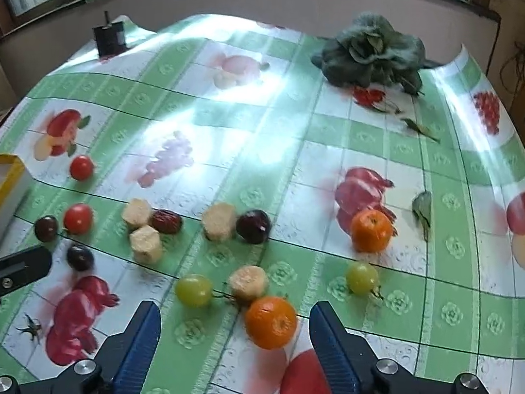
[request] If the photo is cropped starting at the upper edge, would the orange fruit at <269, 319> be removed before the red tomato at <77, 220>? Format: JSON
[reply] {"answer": "no"}
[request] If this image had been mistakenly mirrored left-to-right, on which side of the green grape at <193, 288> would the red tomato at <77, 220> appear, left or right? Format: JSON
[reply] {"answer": "right"}
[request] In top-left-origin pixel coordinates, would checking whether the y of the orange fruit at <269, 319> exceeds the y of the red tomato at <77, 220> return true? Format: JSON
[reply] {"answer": "yes"}
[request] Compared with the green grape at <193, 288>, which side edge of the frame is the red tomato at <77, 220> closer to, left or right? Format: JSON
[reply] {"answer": "left"}
